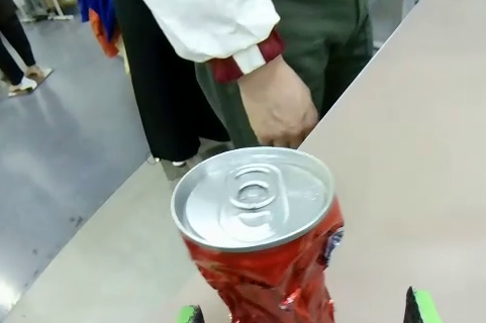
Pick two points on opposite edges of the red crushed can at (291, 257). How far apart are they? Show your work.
True span ≈ 4.5 cm
Edges: (218, 291), (341, 235)
Span in the image = √((341 − 218)² + (291 − 235)²) = 135 px
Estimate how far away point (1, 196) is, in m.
1.647
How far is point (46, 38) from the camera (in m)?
2.998
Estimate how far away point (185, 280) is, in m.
1.203
